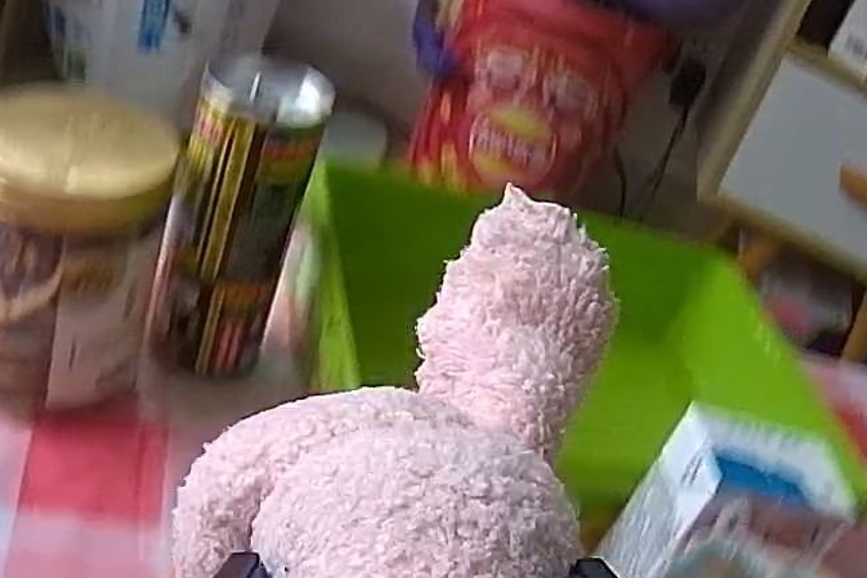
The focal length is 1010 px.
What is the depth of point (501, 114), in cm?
117.2
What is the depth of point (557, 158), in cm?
119.6
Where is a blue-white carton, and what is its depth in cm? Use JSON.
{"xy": [749, 506], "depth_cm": 31.9}
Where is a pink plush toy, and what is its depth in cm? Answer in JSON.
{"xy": [414, 533], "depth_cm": 13.1}
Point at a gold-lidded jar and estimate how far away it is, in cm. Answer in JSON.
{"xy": [58, 251], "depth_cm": 33.5}
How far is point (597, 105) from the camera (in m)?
1.168
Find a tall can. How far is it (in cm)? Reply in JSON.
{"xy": [246, 217], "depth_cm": 39.0}
